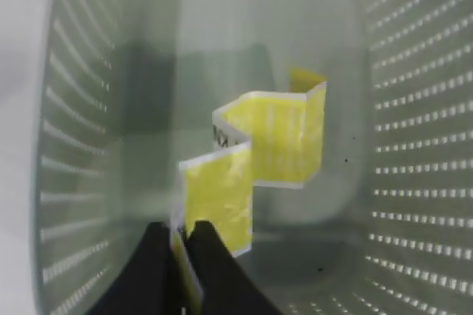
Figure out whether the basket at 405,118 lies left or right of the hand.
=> Right.
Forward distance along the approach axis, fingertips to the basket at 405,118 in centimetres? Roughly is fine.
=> About 12 cm.
